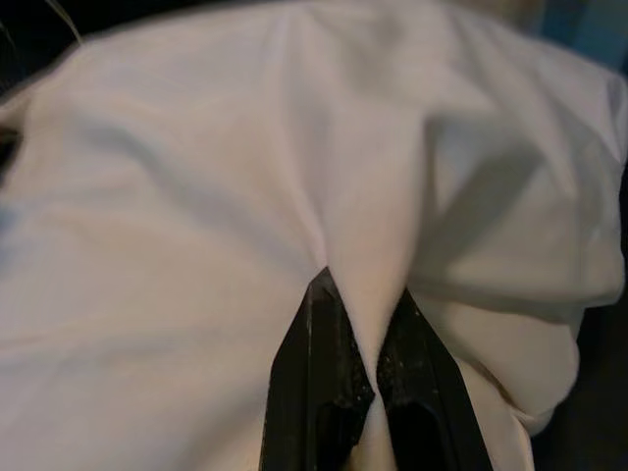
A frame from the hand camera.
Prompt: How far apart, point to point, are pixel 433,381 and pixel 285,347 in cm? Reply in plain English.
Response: The straight-line distance between pixel 433,381 and pixel 285,347 is 2.7 cm.

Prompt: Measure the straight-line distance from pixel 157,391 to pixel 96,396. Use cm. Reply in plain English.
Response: In the real scene, pixel 157,391 and pixel 96,396 are separated by 1.7 cm, point to point.

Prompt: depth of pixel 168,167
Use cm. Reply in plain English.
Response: As far as I can tell, pixel 168,167 is 13.2 cm from the camera.

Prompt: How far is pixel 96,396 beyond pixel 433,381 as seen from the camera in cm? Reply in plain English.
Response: Relative to the camera, pixel 96,396 is deeper than pixel 433,381 by 3.4 cm.

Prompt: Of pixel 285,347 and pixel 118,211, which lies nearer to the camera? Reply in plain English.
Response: From the camera's viewpoint, the closer of pixel 285,347 and pixel 118,211 is pixel 285,347.

